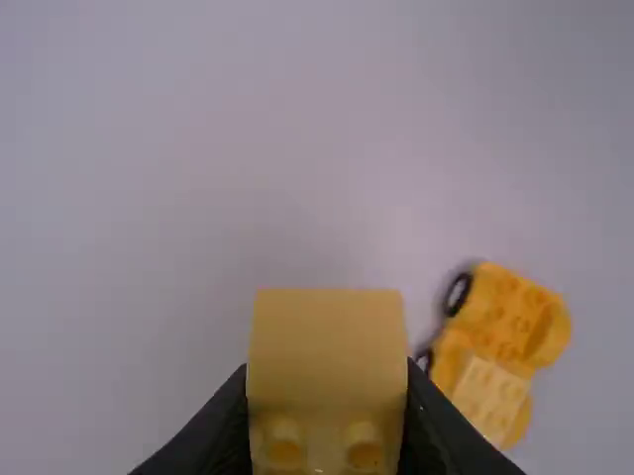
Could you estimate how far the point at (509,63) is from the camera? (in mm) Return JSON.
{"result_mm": 230}
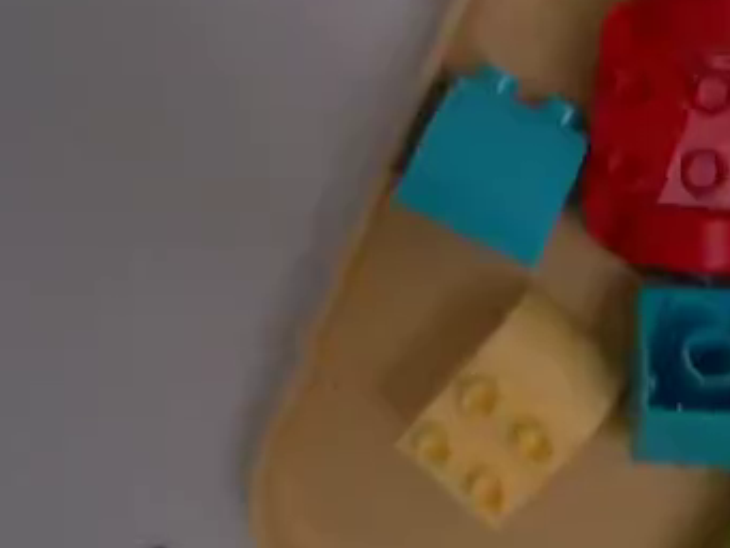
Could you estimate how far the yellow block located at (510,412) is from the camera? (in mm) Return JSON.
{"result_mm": 191}
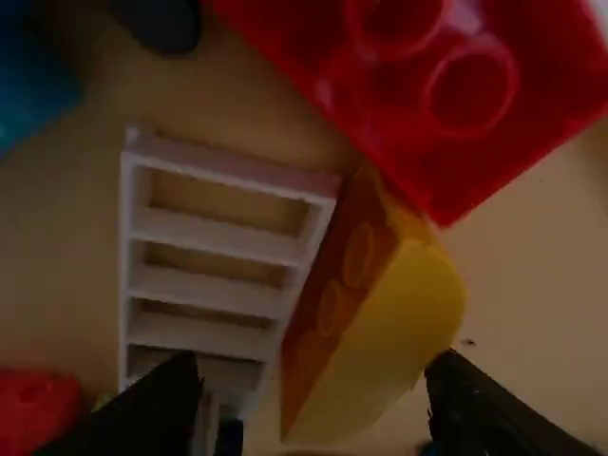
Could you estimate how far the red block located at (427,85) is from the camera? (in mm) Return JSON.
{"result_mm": 52}
